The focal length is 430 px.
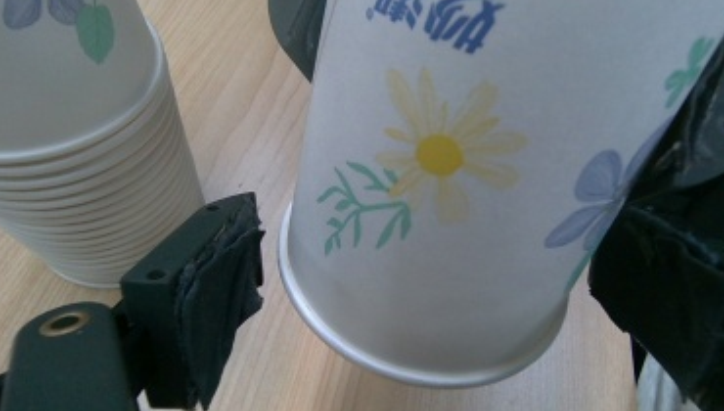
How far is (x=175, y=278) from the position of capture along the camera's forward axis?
67mm

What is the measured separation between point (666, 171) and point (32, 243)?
190 millimetres

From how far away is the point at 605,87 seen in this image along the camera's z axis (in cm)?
5.2

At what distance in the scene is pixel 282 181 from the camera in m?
0.234

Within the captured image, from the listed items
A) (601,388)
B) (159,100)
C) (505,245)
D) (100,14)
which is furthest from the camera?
(601,388)

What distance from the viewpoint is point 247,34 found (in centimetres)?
28.8

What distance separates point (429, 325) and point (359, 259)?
0.019 meters

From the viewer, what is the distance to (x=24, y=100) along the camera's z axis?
105mm

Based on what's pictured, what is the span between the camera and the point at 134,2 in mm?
121

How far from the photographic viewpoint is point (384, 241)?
0.223 feet

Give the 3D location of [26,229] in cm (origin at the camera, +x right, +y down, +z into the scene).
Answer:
(-11.1, 0.8, 14.6)

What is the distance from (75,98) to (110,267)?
0.087 m

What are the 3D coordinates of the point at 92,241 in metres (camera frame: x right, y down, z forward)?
(-0.096, 0.013, 0.157)

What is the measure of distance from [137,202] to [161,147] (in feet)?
0.071

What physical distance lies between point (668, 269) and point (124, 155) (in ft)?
0.470

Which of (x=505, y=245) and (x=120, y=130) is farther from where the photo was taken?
(x=120, y=130)

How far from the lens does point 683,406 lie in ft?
0.619

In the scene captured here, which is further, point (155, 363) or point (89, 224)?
point (89, 224)

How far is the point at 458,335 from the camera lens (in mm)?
78

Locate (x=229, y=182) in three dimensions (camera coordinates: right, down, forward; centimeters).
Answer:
(-6.9, -1.2, 22.9)

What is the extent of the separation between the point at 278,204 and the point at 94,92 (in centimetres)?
11.8

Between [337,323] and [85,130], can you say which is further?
[85,130]

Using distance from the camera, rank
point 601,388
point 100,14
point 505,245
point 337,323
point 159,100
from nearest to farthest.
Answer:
1. point 505,245
2. point 337,323
3. point 100,14
4. point 159,100
5. point 601,388
